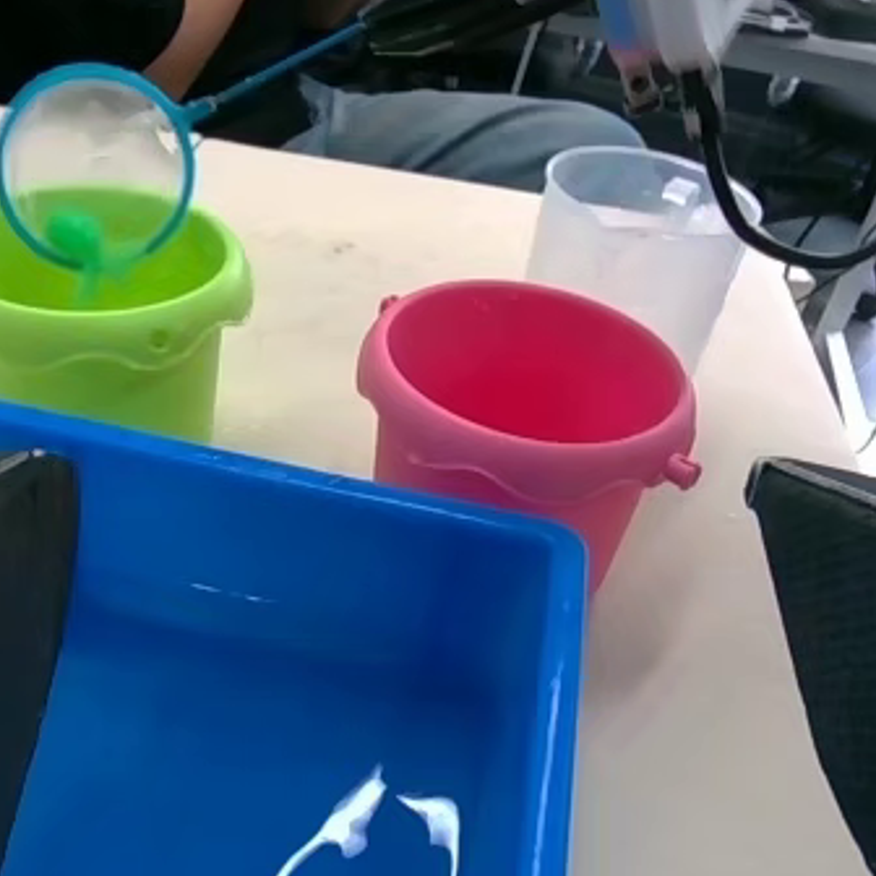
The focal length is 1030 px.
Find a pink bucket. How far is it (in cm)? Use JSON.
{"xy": [501, 363], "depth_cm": 40.7}
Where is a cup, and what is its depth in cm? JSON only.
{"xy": [627, 262], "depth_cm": 45.2}
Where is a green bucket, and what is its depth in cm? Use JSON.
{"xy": [123, 353], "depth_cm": 35.9}
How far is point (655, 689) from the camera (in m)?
0.354
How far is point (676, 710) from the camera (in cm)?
34.7
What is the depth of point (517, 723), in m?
0.275
